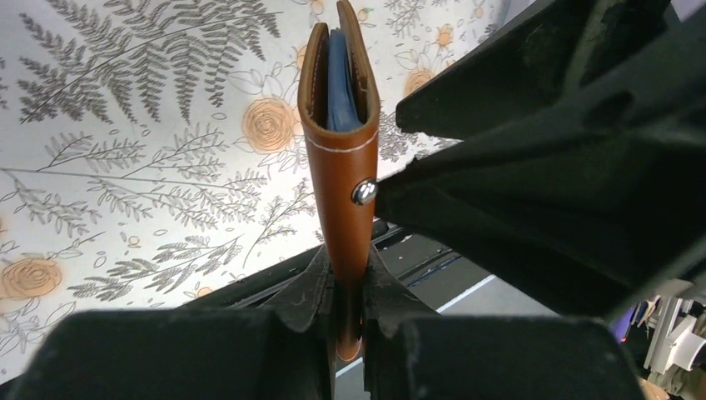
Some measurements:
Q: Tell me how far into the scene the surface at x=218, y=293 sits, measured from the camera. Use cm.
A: Around 28.4 centimeters.
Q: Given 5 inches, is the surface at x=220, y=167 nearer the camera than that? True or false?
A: False.
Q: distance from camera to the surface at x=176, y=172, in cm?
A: Around 24.0 centimeters.
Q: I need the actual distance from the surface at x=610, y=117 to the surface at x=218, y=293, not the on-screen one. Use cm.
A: Around 28.2 centimeters.
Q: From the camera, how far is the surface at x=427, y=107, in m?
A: Around 0.149 meters.
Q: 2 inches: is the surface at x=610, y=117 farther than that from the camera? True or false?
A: True.
